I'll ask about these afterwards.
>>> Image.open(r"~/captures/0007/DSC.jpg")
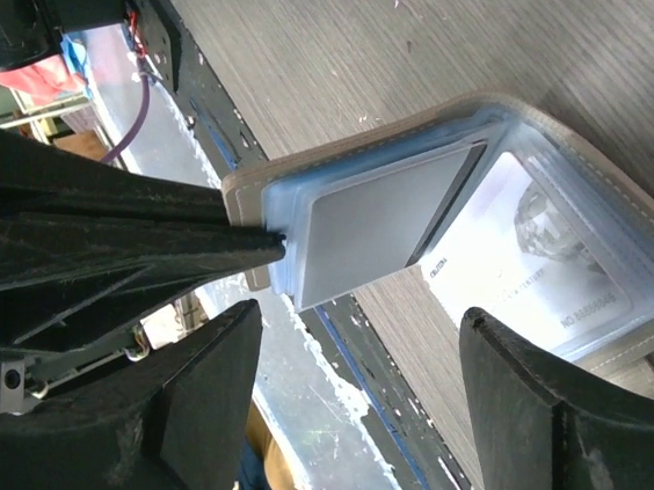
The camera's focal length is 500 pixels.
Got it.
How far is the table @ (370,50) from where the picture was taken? 19.8 cm
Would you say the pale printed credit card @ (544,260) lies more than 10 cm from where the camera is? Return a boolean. true
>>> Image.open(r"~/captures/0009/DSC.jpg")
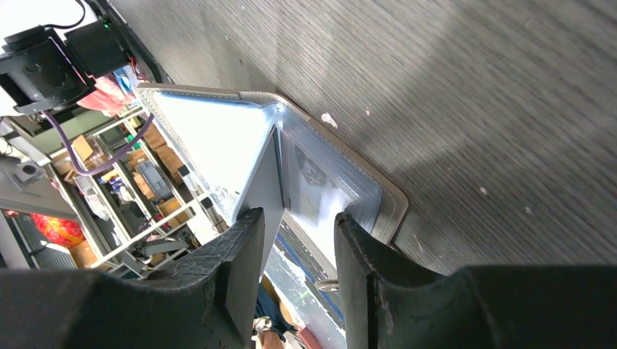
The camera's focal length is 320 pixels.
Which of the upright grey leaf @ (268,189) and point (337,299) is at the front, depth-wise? the upright grey leaf @ (268,189)
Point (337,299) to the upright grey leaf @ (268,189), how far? 19.5 cm
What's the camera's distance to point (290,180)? 17.4 cm
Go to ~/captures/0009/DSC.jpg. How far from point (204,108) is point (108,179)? 430.6 cm
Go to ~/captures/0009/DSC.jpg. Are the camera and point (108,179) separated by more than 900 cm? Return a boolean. false
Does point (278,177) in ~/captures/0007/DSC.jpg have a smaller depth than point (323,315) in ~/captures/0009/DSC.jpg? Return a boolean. true
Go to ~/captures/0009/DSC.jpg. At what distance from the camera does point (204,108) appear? 15.9 cm
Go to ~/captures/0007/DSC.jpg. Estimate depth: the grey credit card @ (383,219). 15.7 cm
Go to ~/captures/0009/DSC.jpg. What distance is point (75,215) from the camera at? 100.9 cm
